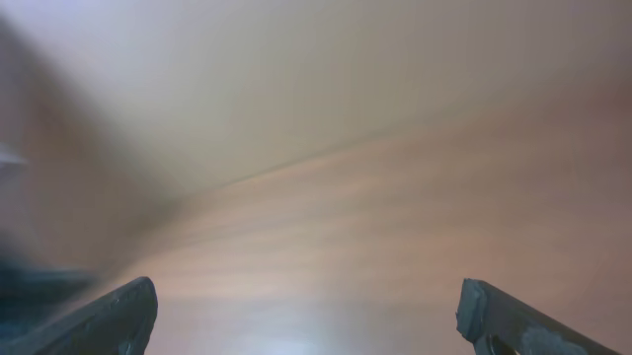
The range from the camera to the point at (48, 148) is 85.3 cm.
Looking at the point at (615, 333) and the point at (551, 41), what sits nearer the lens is the point at (615, 333).
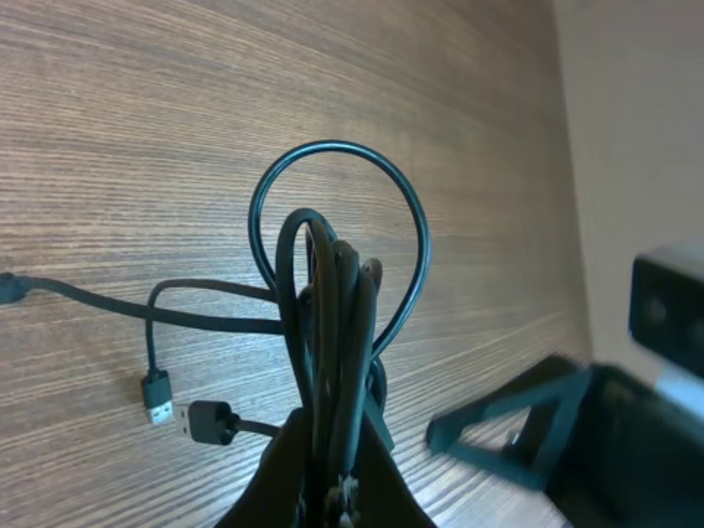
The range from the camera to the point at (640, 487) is 18.3 cm.
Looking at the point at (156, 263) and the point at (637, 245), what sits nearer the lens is the point at (156, 263).
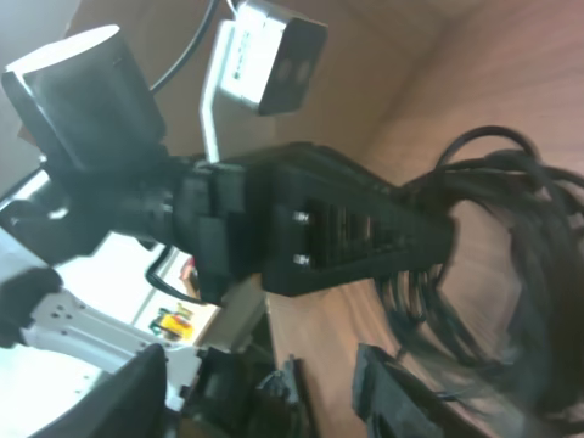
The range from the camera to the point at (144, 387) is 7.4 cm.
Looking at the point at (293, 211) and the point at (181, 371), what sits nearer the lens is the point at (293, 211).
